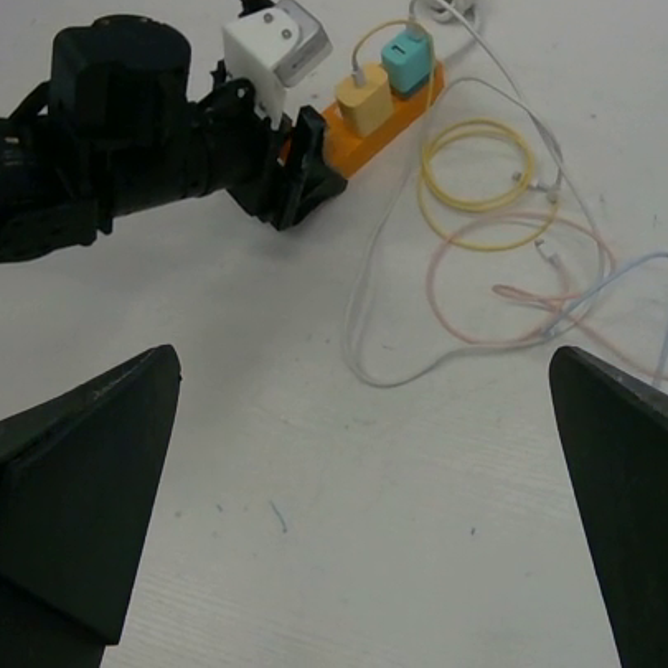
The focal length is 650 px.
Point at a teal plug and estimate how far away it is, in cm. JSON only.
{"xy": [406, 56], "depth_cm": 50.5}
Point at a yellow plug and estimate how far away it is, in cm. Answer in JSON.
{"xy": [365, 103], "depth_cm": 50.8}
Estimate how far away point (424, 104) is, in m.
0.566
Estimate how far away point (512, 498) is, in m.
0.436
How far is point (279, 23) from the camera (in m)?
0.403
